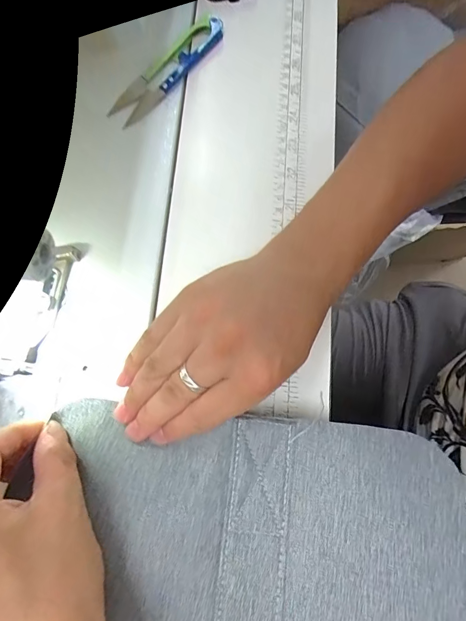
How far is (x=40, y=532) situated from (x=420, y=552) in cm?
19.4

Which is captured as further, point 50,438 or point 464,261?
point 464,261

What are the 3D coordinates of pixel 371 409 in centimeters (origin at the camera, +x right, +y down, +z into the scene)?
(15.5, 11.1, 39.5)

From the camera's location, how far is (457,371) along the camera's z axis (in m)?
0.319

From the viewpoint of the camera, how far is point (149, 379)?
7.69 inches

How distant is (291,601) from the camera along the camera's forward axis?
0.185m

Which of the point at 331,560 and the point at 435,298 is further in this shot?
the point at 435,298

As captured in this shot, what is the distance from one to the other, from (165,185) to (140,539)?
0.230m

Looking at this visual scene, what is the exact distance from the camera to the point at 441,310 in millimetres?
410

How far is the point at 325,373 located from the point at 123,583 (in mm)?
163

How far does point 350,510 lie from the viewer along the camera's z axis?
0.196m

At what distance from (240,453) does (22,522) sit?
10.6cm

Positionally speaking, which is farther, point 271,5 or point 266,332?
point 271,5

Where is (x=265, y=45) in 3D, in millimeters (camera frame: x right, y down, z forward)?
(29, -234, 311)

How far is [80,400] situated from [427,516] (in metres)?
0.217

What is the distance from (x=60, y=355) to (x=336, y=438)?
0.595ft

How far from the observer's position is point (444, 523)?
0.656ft

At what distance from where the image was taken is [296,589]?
7.36 inches

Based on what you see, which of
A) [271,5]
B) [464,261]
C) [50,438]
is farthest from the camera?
[464,261]

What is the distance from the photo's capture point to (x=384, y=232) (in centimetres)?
22.5

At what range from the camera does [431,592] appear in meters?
0.190

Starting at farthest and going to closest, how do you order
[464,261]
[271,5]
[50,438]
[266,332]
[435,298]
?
1. [464,261]
2. [435,298]
3. [271,5]
4. [50,438]
5. [266,332]

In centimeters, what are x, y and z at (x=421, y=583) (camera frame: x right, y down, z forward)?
(10.2, 14.7, 19.0)
